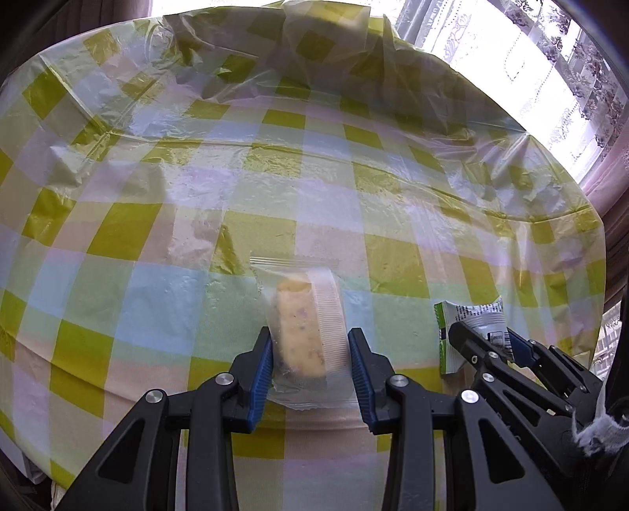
[request] I'd like the distance from the camera to the surface at (260, 349). [inches]
[reply] 3.8 inches
[request] Which is nearer to us in this shot, the surface at (370, 99) or the surface at (337, 306)?
[reply] the surface at (337, 306)
[request] Is the surface at (247, 320) or is the surface at (254, 432) the farther one from the camera?
[reply] the surface at (247, 320)
[request] What's farther from the viewpoint: the surface at (385, 326) or the surface at (284, 303)?
[reply] the surface at (385, 326)
[request] What is the Euclidean distance between the surface at (260, 349) and the surface at (385, 326) (inches)?
[reply] 3.8 inches
